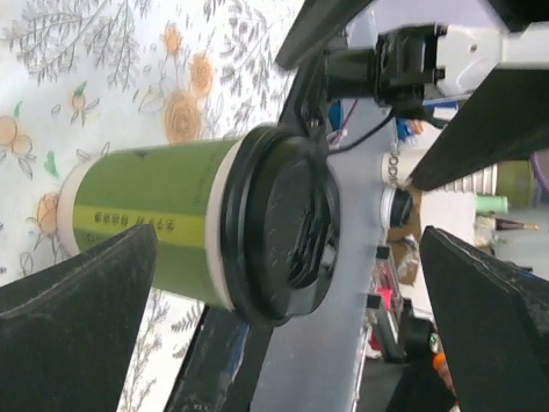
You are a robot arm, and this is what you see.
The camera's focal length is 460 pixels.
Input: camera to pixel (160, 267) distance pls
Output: Roughly 7.6 in
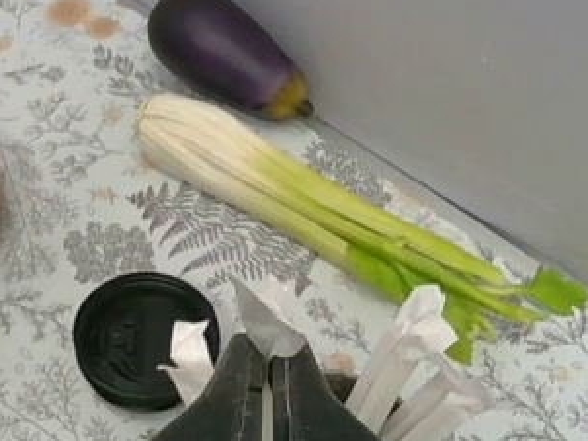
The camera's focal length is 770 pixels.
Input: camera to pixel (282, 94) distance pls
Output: Roughly 23.3 in
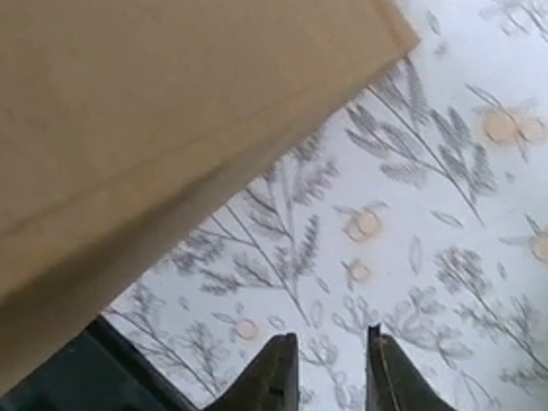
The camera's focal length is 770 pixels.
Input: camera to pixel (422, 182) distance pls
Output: Roughly 11.0 in
